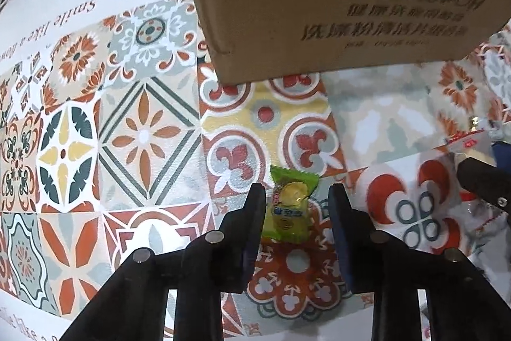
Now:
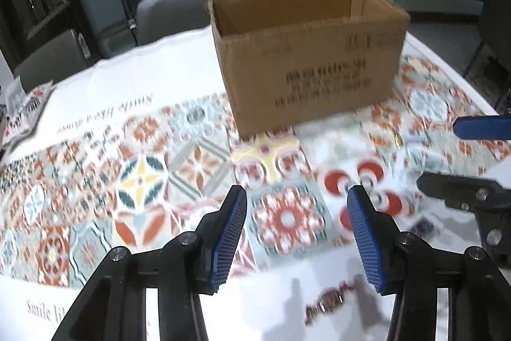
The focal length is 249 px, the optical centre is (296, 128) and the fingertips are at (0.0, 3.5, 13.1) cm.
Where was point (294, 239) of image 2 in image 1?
[305, 292]
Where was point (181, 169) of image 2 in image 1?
[117, 138]
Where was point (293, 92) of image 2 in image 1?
[348, 18]
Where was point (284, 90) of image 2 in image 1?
[332, 9]
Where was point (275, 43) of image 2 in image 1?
out of view
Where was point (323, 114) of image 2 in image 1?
[376, 62]
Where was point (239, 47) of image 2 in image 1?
out of view
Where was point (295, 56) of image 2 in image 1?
out of view
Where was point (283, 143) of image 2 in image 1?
[301, 105]
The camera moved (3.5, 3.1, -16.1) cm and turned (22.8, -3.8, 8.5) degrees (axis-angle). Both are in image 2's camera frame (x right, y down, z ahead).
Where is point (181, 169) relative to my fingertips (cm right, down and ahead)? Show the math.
Same point in image 1: (117, 138)
Lens distortion: large, but it has little effect on this depth
With the camera's turn undone = (117, 138) rotated by (-22.8, 3.8, -8.5) degrees = (132, 270)
Parallax in y = 270 − 169 = 101 px
Pixels from centre = 270 − 128 = 142 px
Depth = (focal length × move down − pixels from centre × move ahead) / parallax = (249 × 3.1 − 142 × (-16.1)) / 101 = (771.9 − (-2286.2)) / 101 = 3058.1 / 101 = 30.3 cm
Right of the camera ≈ -15.3 cm
Down from the camera ≈ 5.5 cm
From the fingertips = (right, down, depth) − fingertips = (-15.3, 5.5, 30.3) − (0.0, 3.5, 13.1) = (-15.3, 2.0, 17.2) cm
If I closed now, would that point be between the fingertips? no
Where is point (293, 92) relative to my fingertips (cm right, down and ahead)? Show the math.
Same point in image 1: (348, 18)
Lens distortion: large, but it has little effect on this depth
With the camera's turn undone = (348, 18) rotated by (-22.8, 3.8, -8.5) degrees = (351, 116)
Parallax in x = 351 − 293 = 58 px
Pixels from centre = 351 − 296 = 55 px
Depth = (focal length × move right − pixels from centre × move ahead) / parallax = (249 × 3.5 − 55 × (-16.1)) / 58 = (871.5 − (-885.5)) / 58 = 1757 / 58 = 30.3 cm
Right of the camera = (x − centre x) × depth / focal length = (293 − 296) × 30.3 / 249 = -0.4 cm
Down from the camera = (y − centre y) × depth / focal length = (92 − 128) × 30.3 / 249 = -4.4 cm
From the fingertips = (right, down, depth) − fingertips = (-0.4, -4.4, 30.3) − (0.0, 3.5, 13.1) = (-0.4, -7.9, 17.2) cm
If I closed now, would that point be between the fingertips? no
